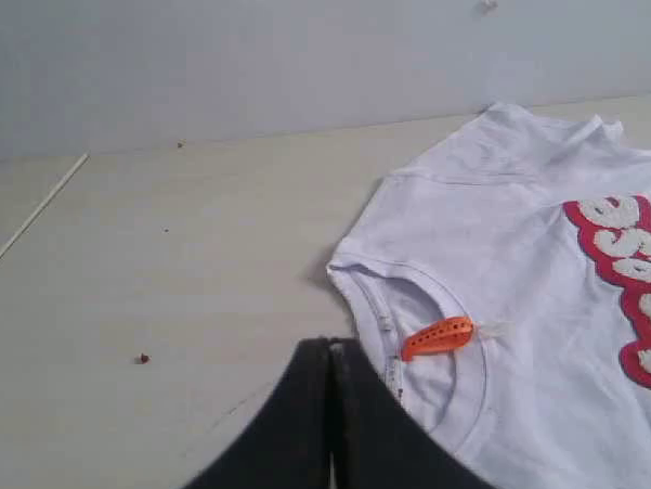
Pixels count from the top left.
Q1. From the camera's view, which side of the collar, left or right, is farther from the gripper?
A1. Right

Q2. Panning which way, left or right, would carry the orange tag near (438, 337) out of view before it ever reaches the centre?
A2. Left

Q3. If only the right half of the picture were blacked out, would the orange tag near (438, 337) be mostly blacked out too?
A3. Yes

